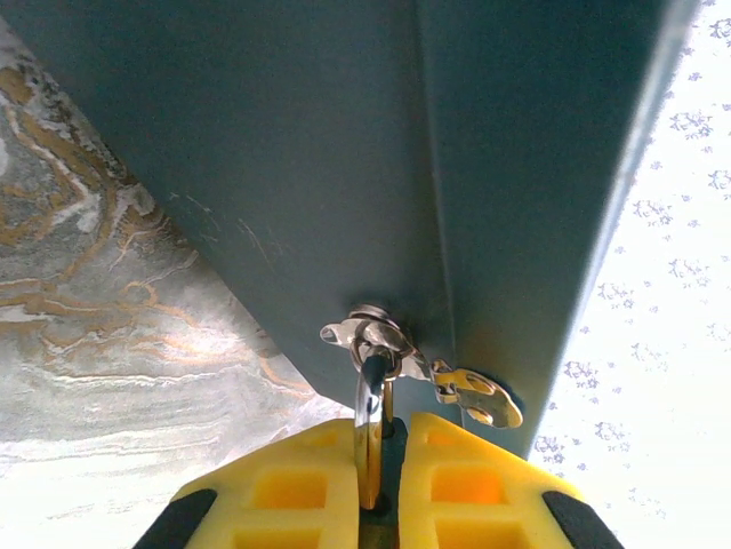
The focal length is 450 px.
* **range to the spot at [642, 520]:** 56.9 centimeters
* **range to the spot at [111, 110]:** 7.2 centimeters
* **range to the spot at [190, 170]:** 7.7 centimeters
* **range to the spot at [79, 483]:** 11.0 centimeters
